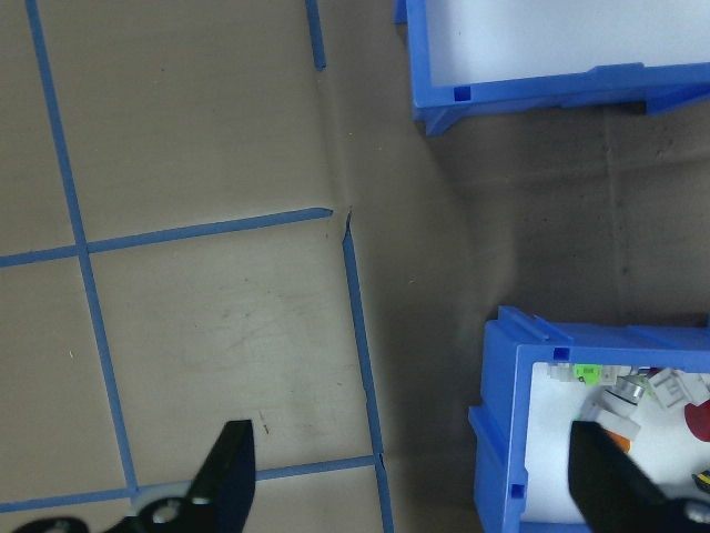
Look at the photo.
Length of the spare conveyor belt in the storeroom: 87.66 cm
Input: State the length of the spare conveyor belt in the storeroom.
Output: 87.66 cm
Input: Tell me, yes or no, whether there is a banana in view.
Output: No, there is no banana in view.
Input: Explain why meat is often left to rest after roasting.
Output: Resting lets the juices settle back through the meat, so less of them run out when it is carved.
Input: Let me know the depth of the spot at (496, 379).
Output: 0.403 metres
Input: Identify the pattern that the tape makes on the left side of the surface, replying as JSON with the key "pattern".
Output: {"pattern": "grid"}
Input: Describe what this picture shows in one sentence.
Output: A brown surface marked with blue tape lies beneath dark gripper fingers, with an empty-looking blue bin at the upper right and another blue bin holding a few small items at the lower right.
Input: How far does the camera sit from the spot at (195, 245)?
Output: 0.467 metres
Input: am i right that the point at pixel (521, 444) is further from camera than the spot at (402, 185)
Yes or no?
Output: no
